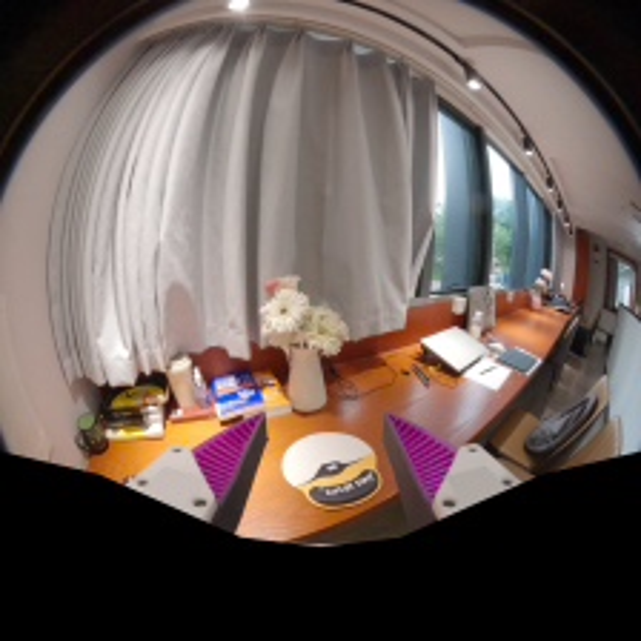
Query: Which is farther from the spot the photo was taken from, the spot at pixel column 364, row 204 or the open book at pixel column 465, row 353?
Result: the open book at pixel column 465, row 353
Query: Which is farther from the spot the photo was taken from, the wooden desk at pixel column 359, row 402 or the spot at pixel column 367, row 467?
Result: the wooden desk at pixel column 359, row 402
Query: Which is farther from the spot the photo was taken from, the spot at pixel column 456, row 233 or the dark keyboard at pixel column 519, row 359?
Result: the spot at pixel column 456, row 233
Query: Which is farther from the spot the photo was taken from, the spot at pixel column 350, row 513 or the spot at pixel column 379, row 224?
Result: the spot at pixel column 379, row 224
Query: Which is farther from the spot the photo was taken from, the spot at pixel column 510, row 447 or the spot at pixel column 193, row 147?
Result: the spot at pixel column 510, row 447
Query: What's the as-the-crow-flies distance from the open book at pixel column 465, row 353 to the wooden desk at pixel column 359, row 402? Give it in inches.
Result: about 23 in
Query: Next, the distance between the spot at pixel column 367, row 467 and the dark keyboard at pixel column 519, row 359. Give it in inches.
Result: about 40 in
